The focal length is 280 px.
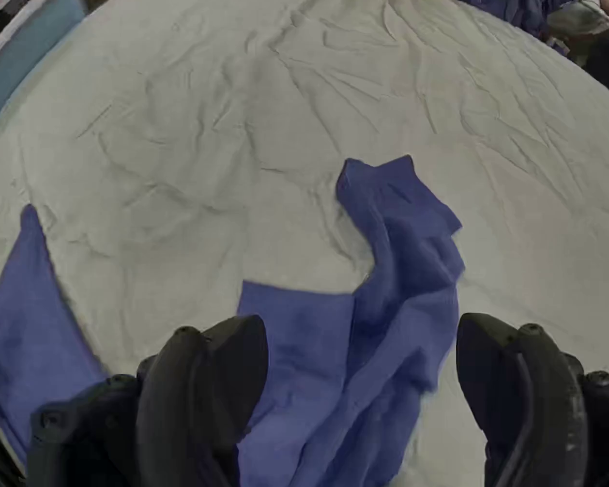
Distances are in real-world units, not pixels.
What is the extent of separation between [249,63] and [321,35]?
103 mm

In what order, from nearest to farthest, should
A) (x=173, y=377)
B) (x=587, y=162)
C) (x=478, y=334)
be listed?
(x=173, y=377) → (x=478, y=334) → (x=587, y=162)

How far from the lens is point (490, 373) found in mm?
73

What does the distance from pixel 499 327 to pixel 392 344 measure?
0.284 feet

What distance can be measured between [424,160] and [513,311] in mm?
152

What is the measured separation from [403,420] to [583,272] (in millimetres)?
215

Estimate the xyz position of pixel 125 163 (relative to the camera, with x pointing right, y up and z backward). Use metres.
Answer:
(-0.196, 0.074, -0.251)

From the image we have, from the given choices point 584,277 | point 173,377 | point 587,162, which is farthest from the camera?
point 587,162

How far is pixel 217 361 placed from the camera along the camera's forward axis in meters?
0.080

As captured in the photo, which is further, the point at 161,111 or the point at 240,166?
the point at 161,111

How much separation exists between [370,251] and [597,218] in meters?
0.264

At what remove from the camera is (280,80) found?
261 millimetres

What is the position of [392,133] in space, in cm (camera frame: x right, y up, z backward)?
(7.9, 10.1, -22.9)

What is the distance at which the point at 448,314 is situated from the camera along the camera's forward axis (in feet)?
0.543

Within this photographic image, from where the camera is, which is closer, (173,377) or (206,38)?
(173,377)

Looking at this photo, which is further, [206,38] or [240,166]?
[206,38]

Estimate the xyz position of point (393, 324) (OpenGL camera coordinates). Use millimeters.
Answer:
(54, -53, -165)

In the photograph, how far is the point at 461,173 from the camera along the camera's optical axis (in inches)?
8.27

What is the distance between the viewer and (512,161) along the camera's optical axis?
208 millimetres

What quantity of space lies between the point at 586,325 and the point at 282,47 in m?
0.453

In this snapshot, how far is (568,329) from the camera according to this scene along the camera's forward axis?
0.157 meters

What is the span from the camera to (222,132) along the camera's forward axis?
24.7 centimetres

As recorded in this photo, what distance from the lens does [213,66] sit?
0.280m
